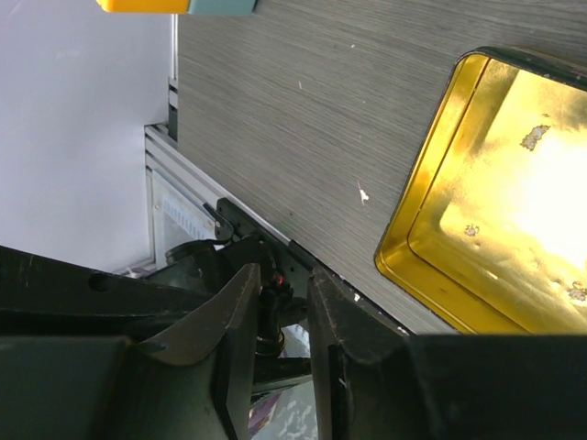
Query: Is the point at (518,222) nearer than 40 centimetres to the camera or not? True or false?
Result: True.
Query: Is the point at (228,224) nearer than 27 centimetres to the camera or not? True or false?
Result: False.
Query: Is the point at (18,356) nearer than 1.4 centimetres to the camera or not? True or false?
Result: False.
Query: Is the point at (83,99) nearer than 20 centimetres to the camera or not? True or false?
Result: False.
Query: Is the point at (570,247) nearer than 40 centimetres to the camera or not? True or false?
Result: True.
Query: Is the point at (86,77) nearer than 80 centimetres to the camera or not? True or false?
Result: True.
